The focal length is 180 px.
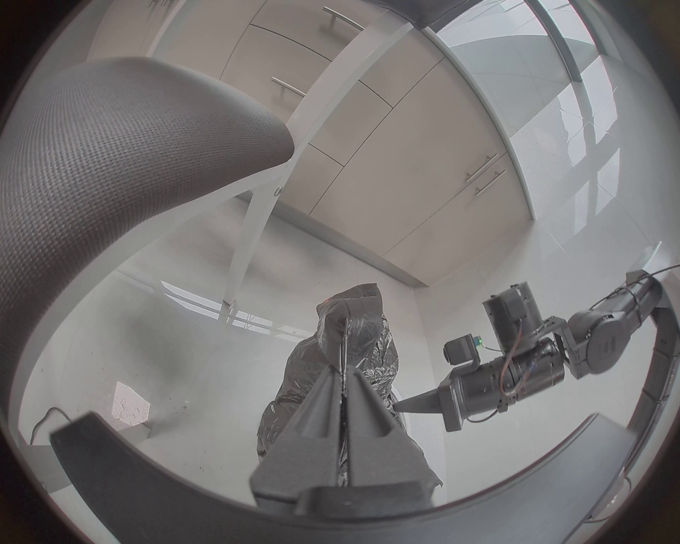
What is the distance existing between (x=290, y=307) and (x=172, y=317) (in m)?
0.322

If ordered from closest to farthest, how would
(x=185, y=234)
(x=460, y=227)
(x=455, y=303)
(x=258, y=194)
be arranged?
(x=258, y=194) < (x=185, y=234) < (x=460, y=227) < (x=455, y=303)

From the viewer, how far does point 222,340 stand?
376mm

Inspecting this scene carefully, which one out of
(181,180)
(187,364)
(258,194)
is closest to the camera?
(181,180)

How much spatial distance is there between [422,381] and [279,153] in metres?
0.933

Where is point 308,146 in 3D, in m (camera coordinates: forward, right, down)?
(0.472, -0.092, -0.372)

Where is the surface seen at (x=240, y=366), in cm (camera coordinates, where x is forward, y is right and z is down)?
(37.0, -23.3, 21.9)

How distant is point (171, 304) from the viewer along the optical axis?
0.337 m

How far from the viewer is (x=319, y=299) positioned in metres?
0.631

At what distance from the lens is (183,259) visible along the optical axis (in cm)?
40.6

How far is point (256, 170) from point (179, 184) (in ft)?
0.220

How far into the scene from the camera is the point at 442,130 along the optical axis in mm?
412

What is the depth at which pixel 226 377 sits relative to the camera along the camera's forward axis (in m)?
0.336

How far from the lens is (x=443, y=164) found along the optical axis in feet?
1.623

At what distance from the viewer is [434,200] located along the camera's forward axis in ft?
1.966

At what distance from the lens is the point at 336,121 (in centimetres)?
41.5

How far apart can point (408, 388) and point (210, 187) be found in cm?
84.4

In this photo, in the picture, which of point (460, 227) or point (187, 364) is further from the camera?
point (460, 227)

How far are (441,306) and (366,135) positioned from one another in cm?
87.5

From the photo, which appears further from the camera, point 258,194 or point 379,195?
point 379,195

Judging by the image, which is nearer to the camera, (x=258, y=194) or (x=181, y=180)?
(x=181, y=180)

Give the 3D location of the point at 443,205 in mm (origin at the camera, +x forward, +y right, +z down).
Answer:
(612, 391, -253)

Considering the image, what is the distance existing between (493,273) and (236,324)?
104.8 cm
